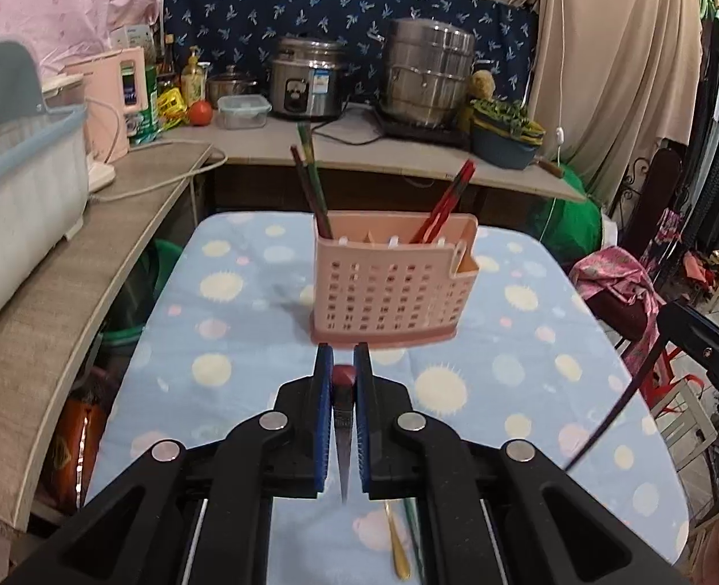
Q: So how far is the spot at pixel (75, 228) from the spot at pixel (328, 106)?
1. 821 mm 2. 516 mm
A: 1. 821 mm
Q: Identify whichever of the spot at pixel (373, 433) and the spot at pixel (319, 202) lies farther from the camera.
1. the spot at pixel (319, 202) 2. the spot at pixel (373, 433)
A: 1. the spot at pixel (319, 202)
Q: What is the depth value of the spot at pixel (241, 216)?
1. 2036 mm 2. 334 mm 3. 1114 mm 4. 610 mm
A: 4. 610 mm
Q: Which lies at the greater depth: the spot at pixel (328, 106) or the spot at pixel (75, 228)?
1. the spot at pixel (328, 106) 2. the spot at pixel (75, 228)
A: 1. the spot at pixel (328, 106)
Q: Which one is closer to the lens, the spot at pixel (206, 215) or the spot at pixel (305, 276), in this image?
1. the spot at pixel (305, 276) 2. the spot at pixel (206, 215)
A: 1. the spot at pixel (305, 276)
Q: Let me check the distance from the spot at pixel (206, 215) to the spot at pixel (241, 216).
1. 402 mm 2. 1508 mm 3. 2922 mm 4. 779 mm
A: 1. 402 mm
